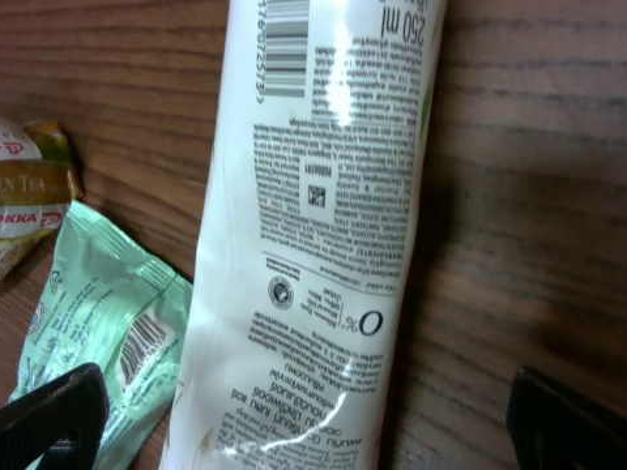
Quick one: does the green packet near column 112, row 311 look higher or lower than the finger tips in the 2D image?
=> Higher.
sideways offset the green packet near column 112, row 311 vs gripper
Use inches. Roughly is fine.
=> Left: 3 in.
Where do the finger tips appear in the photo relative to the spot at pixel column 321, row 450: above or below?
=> Above.
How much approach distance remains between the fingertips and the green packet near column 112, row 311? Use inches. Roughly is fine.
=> 2 in.
